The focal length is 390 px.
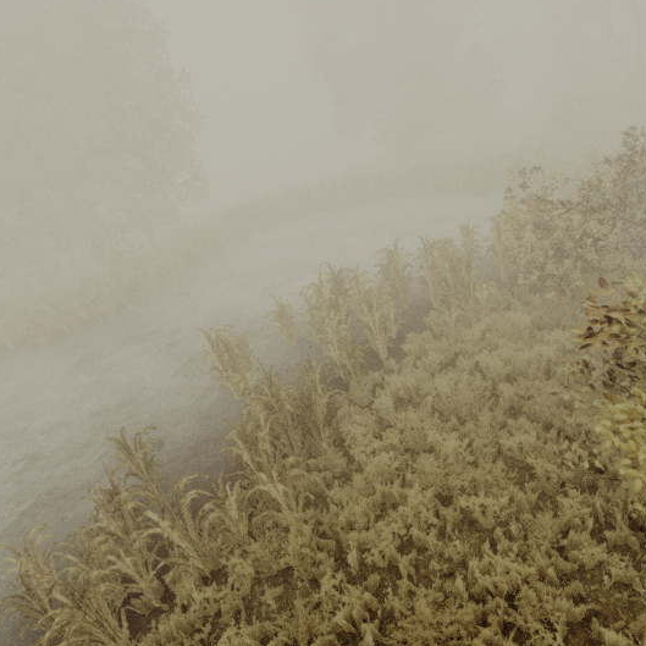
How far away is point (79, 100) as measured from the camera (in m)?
20.7

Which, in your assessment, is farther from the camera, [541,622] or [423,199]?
[423,199]

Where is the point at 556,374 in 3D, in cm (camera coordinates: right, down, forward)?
(453, 98, 746)

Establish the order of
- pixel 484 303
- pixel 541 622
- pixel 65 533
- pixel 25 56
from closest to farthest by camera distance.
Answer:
pixel 541 622 < pixel 65 533 < pixel 484 303 < pixel 25 56

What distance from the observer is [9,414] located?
12283 mm

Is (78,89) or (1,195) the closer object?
(78,89)

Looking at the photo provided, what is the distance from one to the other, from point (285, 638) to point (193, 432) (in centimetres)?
513

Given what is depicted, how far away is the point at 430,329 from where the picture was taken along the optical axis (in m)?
10.3

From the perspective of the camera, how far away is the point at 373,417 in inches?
294

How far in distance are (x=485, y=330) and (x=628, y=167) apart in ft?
15.1

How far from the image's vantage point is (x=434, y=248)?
1118 centimetres

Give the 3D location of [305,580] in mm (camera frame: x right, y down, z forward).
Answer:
(-219, 3458, 5435)

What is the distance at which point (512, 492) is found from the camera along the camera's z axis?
5.47m

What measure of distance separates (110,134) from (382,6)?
73.6 feet

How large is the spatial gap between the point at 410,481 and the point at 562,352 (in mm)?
4503

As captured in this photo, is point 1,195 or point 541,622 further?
point 1,195

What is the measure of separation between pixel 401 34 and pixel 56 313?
31.8m

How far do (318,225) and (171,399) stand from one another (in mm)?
16300

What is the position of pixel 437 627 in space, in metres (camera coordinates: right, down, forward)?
(1.28, 3.35, 4.42)

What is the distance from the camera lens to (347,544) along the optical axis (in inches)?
222

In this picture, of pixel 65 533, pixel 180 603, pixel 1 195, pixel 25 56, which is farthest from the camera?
pixel 1 195

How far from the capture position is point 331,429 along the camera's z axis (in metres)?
7.14
